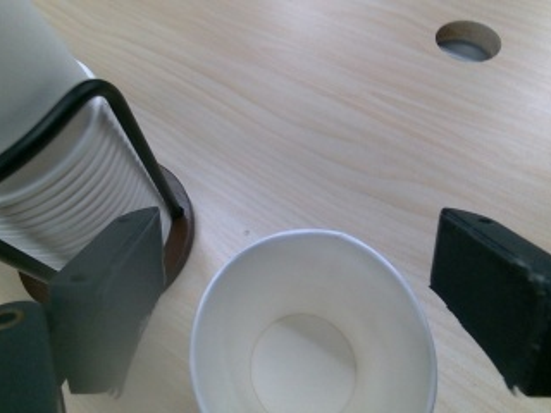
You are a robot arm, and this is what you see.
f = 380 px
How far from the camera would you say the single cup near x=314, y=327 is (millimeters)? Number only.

202

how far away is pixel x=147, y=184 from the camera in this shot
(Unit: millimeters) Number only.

181

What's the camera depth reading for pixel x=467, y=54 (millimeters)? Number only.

299

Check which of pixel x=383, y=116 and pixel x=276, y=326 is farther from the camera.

pixel x=383, y=116

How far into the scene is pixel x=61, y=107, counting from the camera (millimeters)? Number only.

113

